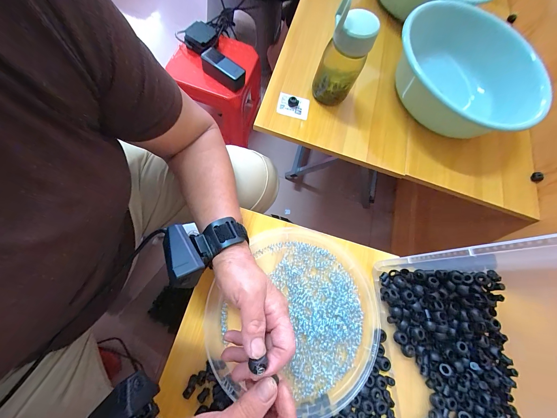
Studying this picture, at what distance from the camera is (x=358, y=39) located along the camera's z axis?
0.333m

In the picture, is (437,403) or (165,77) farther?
(437,403)

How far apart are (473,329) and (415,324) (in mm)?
75

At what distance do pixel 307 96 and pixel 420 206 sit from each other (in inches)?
31.27

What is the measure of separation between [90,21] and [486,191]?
0.650 m

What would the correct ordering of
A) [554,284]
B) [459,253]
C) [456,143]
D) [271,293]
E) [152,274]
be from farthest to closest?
1. [152,274]
2. [456,143]
3. [554,284]
4. [459,253]
5. [271,293]

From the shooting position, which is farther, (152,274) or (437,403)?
(152,274)

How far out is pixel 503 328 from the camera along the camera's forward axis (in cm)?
33.1

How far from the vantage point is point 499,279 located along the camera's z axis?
1.079 feet

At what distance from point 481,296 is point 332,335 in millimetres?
217

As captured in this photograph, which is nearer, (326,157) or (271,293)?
(271,293)

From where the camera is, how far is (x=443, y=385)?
33.0 cm

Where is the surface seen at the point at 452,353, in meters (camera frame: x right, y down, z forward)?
(0.245, 0.202, 0.333)

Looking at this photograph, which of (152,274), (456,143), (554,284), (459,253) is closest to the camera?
(459,253)

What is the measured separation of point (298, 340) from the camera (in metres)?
0.318

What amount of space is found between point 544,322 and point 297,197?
739 millimetres

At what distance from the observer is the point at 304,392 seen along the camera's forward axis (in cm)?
30.2

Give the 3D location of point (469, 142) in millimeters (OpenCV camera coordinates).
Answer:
(397, -137, 491)

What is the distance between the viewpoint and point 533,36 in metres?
0.607

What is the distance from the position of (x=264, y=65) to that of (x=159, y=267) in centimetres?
83.7

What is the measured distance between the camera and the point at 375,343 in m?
0.331

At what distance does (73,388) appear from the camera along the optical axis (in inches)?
13.11

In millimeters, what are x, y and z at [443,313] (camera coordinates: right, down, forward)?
(228, 145, 326)
